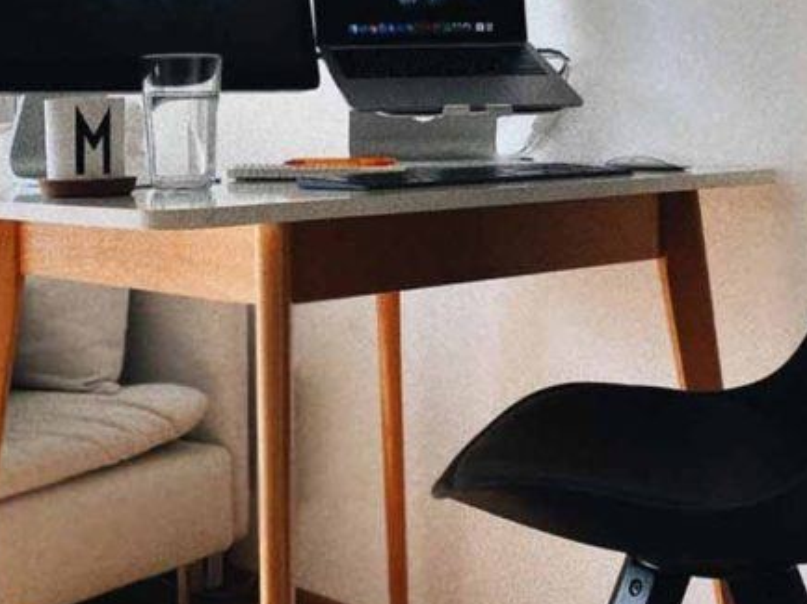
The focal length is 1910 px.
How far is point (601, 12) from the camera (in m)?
2.840
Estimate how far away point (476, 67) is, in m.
2.697
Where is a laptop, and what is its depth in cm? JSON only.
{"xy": [426, 4], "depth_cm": 273.8}
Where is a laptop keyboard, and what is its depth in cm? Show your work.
Pixel: (439, 62)
Opposite edges: (339, 62), (545, 67)
Size in pixels = √((545 − 339)² + (67 − 62)²) = 206 px
True size ≈ 29.2 cm
Distance from the camera = focal length × true size / size in pixels = 1910 × 29.2 / 206 = 270.7 cm
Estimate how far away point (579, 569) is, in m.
2.898
